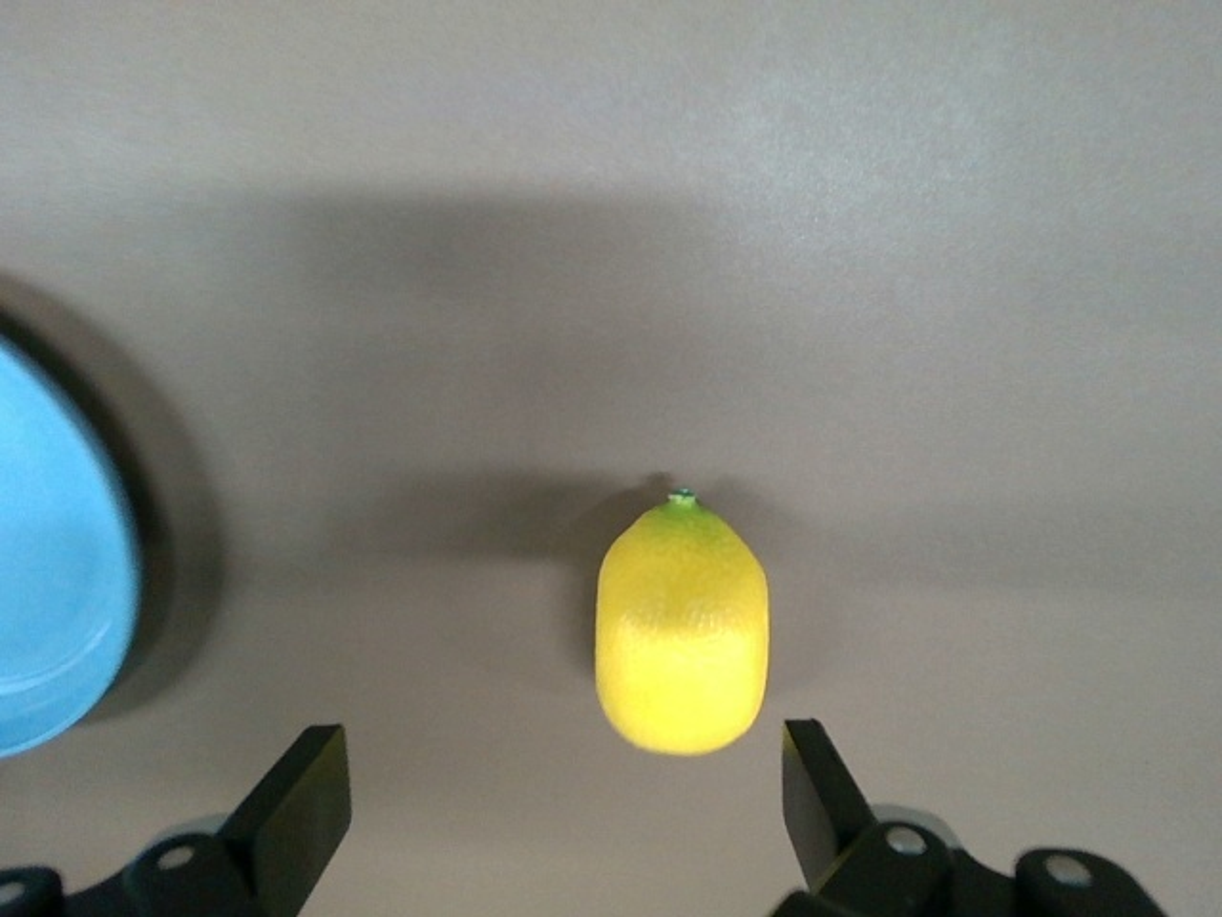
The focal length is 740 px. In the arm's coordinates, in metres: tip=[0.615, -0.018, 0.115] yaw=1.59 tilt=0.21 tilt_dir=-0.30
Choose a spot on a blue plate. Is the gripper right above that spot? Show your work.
Blue plate: at (69, 539)
Going straight down, the gripper lands at: (598, 558)
Error right in the picture ≈ -0.201 m
Error up in the picture ≈ -0.004 m
Picture right, in the arm's axes = (cos(yaw), sin(yaw)) = (cos(1.59), sin(1.59)) = (-0.019, 1.000)
Picture up, in the arm's axes = (-sin(yaw), cos(yaw)) = (-1.000, -0.019)
Move = error right × picture right + error up × picture up = -0.201 × (-0.019, 1.000) + (-0.004) × (-1.000, -0.019) = (0.008, -0.201) m
Target = tip + move = (0.615, -0.018) + (0.008, -0.201) = (0.623, -0.219) m
Distance to move = √(0.008² + (-0.201)²) = 0.201 m
Lined up (within 0.02 m)? 0.201 ≥ 0.02, so no
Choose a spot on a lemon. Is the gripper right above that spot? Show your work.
Lemon: at (680, 635)
Going straight down, the gripper lands at: (598, 558)
Error right in the picture ≈ 0.027 m
Error up in the picture ≈ -0.011 m
Picture right, in the arm's axes = (cos(yaw), sin(yaw)) = (cos(1.59), sin(1.59)) = (-0.019, 1.000)
Picture up, in the arm's axes = (-sin(yaw), cos(yaw)) = (-1.000, -0.019)
Move = error right × picture right + error up × picture up = 0.027 × (-0.019, 1.000) + (-0.011) × (-1.000, -0.019) = (0.010, 0.027) m
Target = tip + move = (0.615, -0.018) + (0.010, 0.027) = (0.625, 0.009) m
Distance to move = √(0.010² + 0.027²) = 0.029 m
Lined up (within 0.02 m)? 0.029 ≥ 0.02, so no
